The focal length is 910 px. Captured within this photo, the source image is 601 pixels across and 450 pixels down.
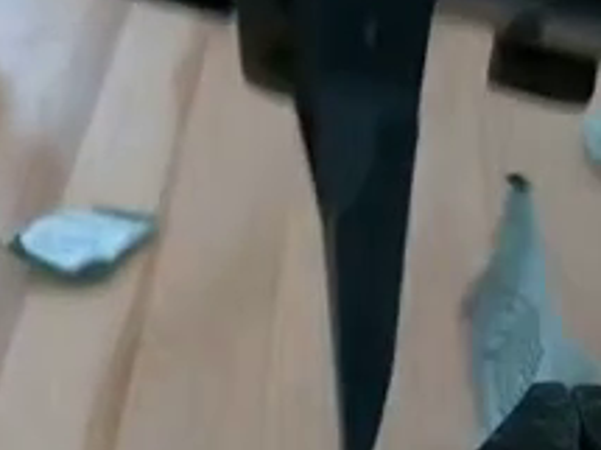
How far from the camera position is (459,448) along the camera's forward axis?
0.25 meters

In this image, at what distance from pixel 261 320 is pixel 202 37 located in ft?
0.65

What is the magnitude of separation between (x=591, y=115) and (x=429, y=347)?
12.0 cm

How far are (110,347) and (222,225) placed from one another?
2.46 inches

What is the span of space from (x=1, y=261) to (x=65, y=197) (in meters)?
0.04

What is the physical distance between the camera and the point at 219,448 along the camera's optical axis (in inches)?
10.88

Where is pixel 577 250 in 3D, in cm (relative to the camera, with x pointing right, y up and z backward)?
(9.3, -0.8, -29.3)

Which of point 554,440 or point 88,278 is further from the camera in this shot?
point 88,278

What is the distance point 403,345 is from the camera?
0.933 ft

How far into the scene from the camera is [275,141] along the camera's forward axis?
15.10 inches

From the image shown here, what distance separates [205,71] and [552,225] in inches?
7.72

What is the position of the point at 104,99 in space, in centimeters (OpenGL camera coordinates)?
(-8.6, 5.7, -44.1)

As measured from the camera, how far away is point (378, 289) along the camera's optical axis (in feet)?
0.46

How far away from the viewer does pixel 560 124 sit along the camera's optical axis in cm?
34.3

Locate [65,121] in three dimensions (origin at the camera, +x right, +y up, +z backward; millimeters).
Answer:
(-101, 45, -435)

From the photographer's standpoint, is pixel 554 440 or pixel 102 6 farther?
pixel 102 6

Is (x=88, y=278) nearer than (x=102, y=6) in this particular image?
Yes

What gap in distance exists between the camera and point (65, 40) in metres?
0.49

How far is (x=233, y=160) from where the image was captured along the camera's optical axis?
38.1 cm

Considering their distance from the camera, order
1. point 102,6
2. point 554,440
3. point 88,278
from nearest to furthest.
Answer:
1. point 554,440
2. point 88,278
3. point 102,6

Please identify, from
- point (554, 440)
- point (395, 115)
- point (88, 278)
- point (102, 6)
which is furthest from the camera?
point (102, 6)

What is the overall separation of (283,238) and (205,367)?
5.9 cm

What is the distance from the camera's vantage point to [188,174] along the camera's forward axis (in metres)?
0.38
